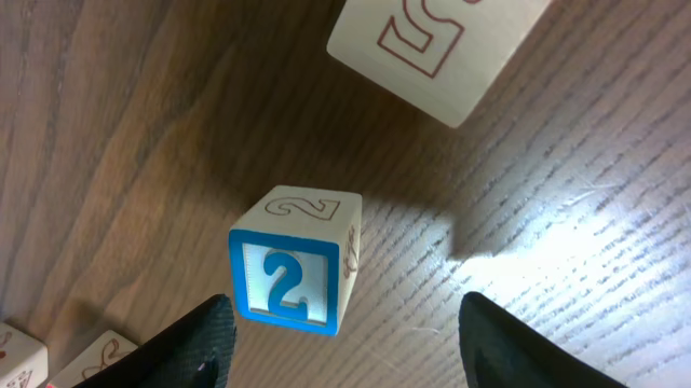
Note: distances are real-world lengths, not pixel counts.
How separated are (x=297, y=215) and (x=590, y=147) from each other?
0.08 meters

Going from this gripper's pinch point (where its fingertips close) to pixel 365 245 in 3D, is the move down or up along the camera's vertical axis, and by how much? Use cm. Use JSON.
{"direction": "up", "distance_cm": 1.7}

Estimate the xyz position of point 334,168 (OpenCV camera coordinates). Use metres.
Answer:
(-0.002, -0.007, 0.108)

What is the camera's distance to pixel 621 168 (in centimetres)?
8.9

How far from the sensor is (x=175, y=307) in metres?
0.15

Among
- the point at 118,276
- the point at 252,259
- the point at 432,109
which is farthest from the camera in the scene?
the point at 118,276

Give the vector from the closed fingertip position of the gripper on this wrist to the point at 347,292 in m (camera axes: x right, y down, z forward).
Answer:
(0.002, -0.007, 0.001)

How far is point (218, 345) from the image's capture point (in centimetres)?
8.7

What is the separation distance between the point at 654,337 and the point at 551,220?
50 mm

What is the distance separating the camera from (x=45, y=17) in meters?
0.11

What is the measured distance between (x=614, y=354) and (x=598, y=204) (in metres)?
0.05

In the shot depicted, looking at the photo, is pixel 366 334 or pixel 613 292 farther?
pixel 366 334

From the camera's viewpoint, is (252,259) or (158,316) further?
(158,316)

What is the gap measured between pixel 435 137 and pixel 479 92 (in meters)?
0.04

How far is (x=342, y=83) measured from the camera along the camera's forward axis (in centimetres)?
9.8

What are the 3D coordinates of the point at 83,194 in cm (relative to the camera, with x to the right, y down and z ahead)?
(-10.2, 0.1, 13.7)

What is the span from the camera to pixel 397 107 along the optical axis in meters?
0.10

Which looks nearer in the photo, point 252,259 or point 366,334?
point 252,259

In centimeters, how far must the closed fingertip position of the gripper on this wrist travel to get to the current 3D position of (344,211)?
3.0

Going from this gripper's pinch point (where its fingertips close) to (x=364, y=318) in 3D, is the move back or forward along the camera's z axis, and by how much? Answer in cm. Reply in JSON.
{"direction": "forward", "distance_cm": 3.2}

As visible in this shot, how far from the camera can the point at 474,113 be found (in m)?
0.09

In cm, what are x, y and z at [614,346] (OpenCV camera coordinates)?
(8.5, 4.8, 10.8)

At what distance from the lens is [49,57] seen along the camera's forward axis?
11.8cm

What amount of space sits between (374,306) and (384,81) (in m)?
0.08

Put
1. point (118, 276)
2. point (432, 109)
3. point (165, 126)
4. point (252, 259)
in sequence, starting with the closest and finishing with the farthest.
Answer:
point (432, 109) < point (252, 259) < point (165, 126) < point (118, 276)

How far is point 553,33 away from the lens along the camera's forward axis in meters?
0.08
